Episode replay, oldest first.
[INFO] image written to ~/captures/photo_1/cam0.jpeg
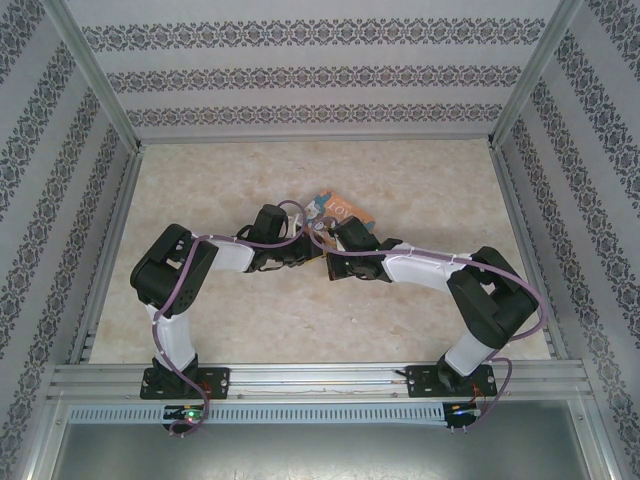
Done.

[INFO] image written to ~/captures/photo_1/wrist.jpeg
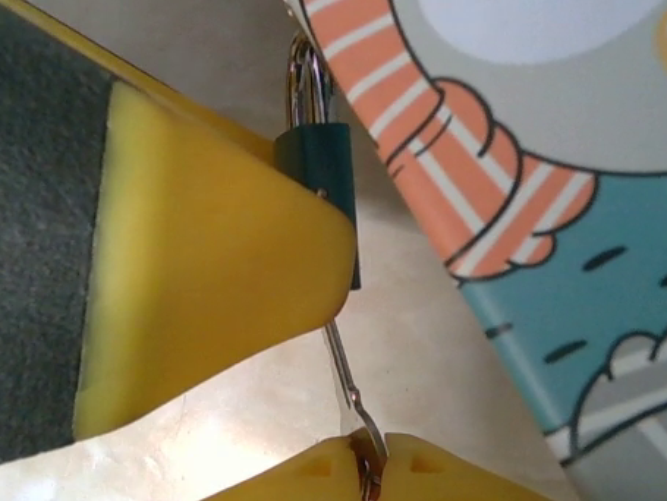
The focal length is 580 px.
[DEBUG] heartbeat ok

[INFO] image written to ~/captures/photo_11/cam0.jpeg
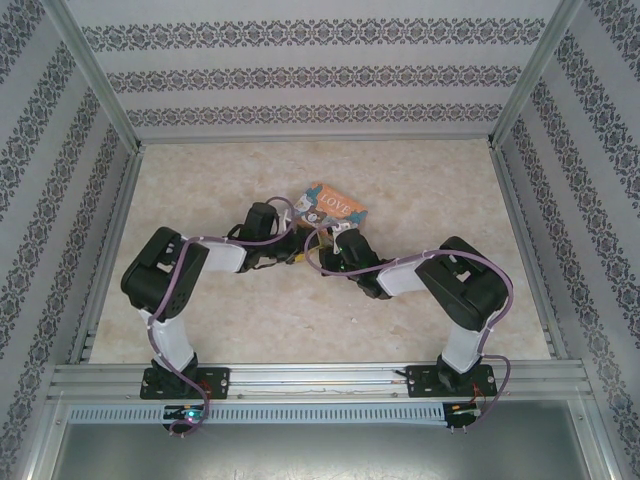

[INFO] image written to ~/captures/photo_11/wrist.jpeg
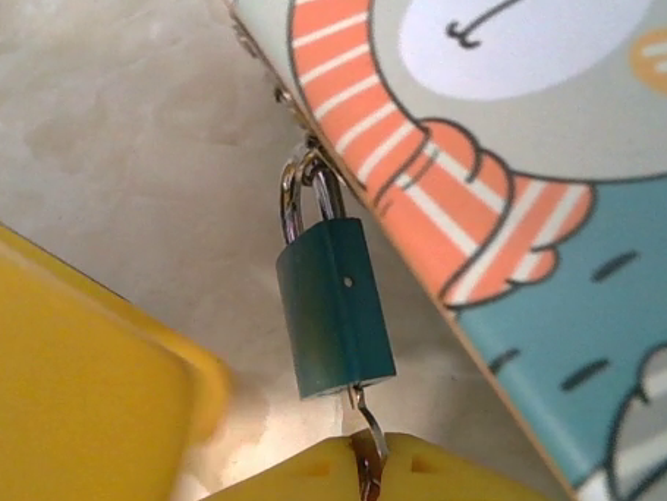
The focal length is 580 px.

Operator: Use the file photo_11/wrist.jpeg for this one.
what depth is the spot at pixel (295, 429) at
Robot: Looks like 12.2 cm.
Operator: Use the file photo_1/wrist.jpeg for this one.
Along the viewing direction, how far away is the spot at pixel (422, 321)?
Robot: Depth: 12.2 cm.
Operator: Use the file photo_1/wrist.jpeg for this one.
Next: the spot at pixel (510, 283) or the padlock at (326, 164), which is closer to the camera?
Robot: The spot at pixel (510, 283) is closer to the camera.
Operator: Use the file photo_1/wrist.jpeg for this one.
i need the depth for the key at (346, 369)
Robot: Looks like 12.3 cm.
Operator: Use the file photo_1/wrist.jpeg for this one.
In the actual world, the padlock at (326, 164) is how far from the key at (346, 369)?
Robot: Looks like 5.2 cm.
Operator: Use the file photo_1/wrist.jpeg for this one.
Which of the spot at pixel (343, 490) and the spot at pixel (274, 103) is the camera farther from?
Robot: The spot at pixel (274, 103) is the farther one.
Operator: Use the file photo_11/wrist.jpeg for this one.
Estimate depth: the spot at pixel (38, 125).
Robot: Roughly 20.1 cm from the viewpoint.
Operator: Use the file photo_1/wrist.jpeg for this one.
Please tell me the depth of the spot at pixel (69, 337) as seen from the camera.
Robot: 5.6 cm.
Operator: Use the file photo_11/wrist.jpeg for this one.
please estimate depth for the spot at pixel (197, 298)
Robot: Depth: 14.5 cm.
